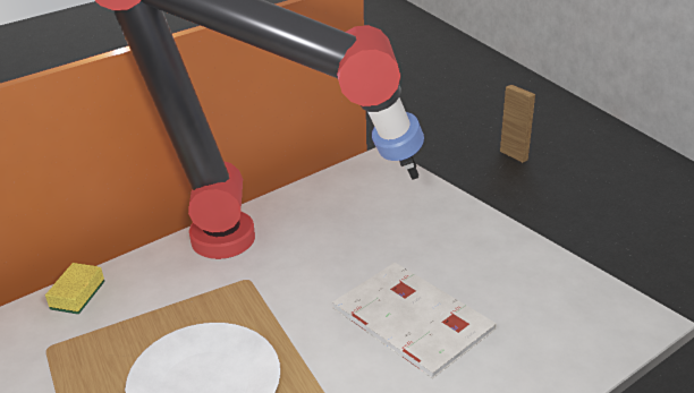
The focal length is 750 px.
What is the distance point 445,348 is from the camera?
115.5 cm

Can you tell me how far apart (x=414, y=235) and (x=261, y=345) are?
0.403m

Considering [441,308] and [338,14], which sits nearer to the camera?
[441,308]

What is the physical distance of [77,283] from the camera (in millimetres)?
1277

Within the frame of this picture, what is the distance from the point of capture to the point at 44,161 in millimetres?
1300

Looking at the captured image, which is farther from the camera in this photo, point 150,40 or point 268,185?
point 268,185

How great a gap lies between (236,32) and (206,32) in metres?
0.279

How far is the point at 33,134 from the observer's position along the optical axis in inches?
49.86

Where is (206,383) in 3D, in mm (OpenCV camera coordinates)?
(-210, 281, 1116)

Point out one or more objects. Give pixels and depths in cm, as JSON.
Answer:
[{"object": "sponge", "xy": [75, 288], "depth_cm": 126.7}, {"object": "plate", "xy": [202, 381], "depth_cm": 112.0}]

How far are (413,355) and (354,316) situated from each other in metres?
0.125

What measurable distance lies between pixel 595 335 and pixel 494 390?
0.203m

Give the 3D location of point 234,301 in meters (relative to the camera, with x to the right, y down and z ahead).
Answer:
(-0.193, 0.180, 1.275)

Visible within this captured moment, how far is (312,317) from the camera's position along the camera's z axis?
1240 millimetres

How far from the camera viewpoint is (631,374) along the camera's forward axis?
44.13 inches

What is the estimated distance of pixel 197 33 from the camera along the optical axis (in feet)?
4.539

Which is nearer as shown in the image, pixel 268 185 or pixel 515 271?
pixel 515 271

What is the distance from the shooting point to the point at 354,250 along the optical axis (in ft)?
4.553
